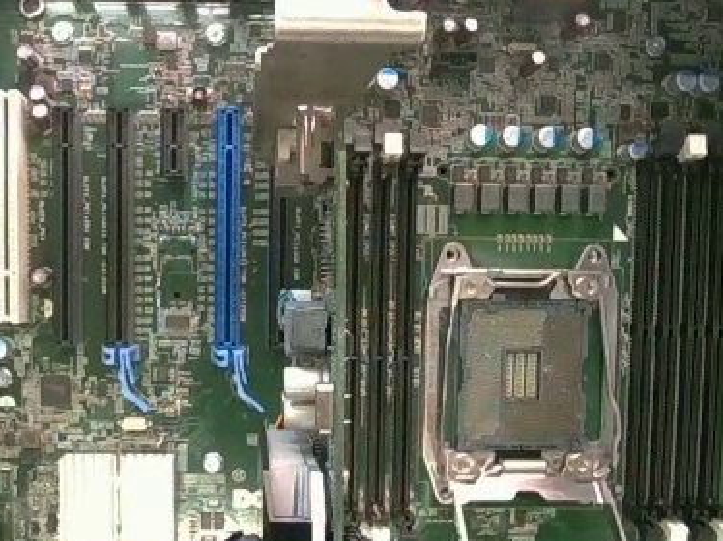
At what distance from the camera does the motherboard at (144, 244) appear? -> roughly 28.7 cm
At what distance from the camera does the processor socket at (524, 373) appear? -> roughly 30.7 cm
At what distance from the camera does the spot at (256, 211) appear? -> roughly 29.3 cm
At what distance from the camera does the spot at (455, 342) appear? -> roughly 30.3 cm
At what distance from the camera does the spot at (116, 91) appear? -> roughly 28.7 cm
